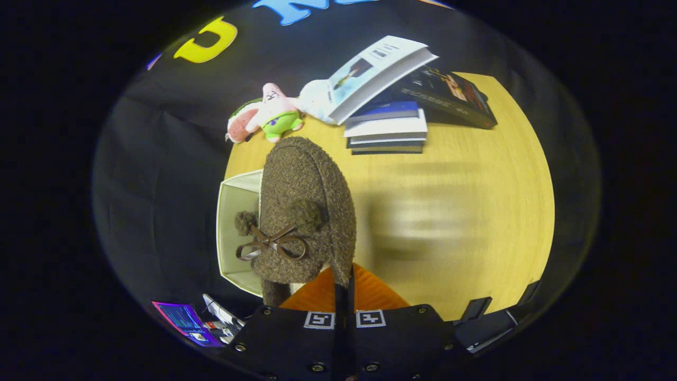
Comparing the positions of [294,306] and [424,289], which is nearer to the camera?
[294,306]

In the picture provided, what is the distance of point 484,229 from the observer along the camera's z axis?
25.2 centimetres

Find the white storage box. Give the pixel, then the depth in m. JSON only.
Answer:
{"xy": [227, 243], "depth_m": 0.337}

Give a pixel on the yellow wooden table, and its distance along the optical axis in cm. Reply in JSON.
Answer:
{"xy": [466, 211], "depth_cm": 27.8}

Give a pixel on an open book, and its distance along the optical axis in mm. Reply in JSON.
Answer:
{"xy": [369, 74], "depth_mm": 213}

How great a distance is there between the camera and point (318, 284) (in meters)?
0.103

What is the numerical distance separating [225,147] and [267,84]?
2.525 feet

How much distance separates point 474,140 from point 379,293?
15.86 inches

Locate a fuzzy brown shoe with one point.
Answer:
(307, 211)

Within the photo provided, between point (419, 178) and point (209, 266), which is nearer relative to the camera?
point (419, 178)

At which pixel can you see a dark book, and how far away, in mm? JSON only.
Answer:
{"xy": [450, 95], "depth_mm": 229}

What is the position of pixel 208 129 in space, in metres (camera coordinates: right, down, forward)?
(-0.883, -0.505, 0.782)

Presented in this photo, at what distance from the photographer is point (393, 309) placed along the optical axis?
0.066 meters

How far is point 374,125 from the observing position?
0.313 meters

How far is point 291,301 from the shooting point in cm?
8.0

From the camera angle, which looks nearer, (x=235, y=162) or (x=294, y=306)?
(x=294, y=306)

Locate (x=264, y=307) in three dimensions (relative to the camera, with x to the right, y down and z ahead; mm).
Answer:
(-41, 65, 65)

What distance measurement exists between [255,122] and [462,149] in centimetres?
60.9

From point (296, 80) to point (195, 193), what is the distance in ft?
3.071

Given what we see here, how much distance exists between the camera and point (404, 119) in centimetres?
29.0

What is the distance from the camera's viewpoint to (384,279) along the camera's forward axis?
317 millimetres

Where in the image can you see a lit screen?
(182, 320)

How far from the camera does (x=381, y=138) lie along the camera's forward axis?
1.082 ft
